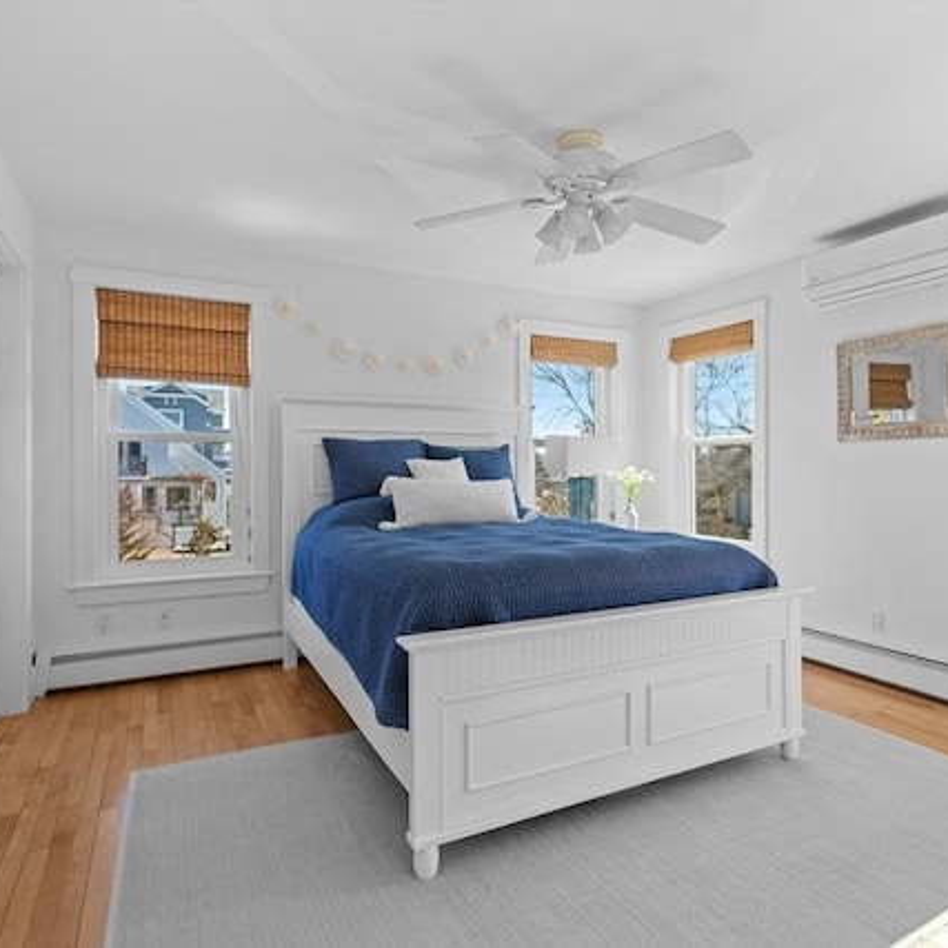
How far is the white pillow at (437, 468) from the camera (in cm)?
390.2
